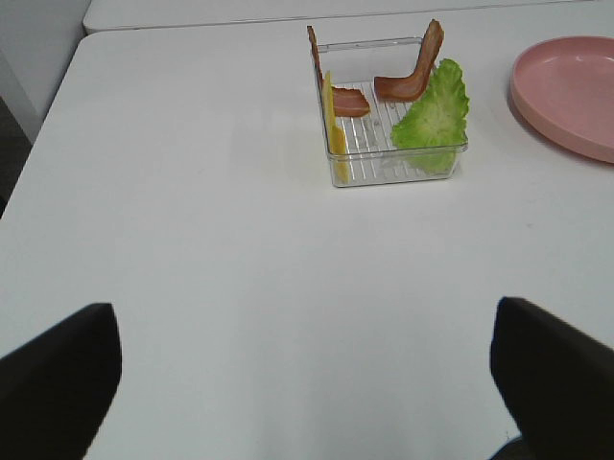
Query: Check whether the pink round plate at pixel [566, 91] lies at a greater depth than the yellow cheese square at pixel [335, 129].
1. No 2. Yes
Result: 2
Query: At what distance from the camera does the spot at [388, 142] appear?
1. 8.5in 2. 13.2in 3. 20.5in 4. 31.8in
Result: 3
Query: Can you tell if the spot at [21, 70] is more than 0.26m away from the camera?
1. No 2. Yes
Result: 2
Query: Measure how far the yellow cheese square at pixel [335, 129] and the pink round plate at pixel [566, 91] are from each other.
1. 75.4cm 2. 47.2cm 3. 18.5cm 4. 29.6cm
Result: 4
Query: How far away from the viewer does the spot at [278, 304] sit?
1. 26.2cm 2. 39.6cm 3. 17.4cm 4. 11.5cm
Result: 2
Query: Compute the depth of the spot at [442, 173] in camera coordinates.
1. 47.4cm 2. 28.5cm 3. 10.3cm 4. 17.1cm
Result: 1
